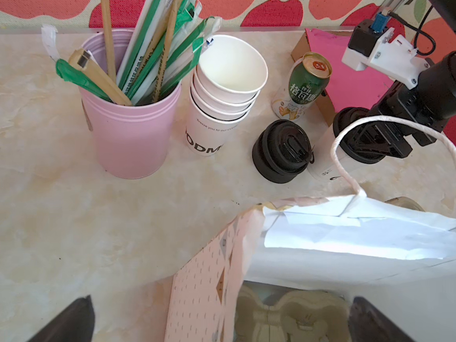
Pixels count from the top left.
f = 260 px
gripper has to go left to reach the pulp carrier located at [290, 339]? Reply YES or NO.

NO

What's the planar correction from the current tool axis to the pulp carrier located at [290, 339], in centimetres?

right: 9.0; down: 25.0

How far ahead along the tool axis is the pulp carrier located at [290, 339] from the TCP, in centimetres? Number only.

13.8

